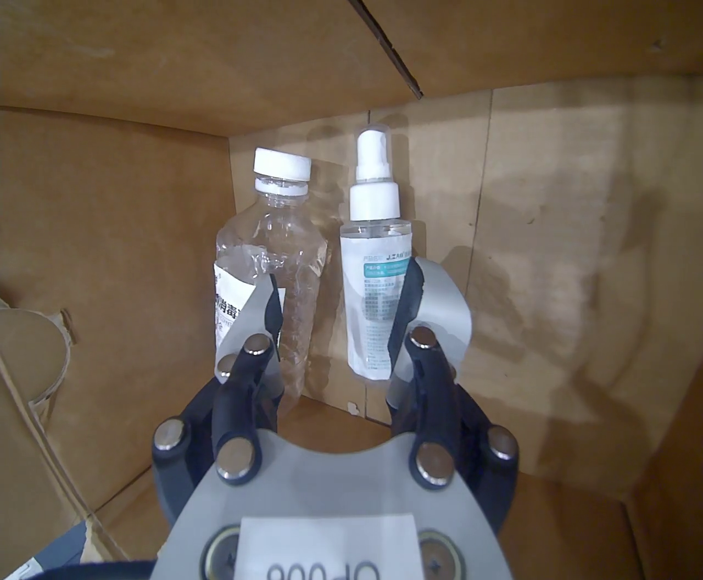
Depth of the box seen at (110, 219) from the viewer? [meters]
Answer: Approximately 0.139 m.
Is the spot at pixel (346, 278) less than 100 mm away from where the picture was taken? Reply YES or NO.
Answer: NO
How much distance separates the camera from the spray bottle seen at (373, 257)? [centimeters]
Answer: Depth: 12.9 cm.
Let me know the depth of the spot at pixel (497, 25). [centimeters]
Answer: Close to 7.3 cm.
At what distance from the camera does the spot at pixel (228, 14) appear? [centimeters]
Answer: 6.9 cm, roughly.
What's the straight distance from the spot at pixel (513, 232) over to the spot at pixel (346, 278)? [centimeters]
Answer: About 8.7 cm, straight-line.
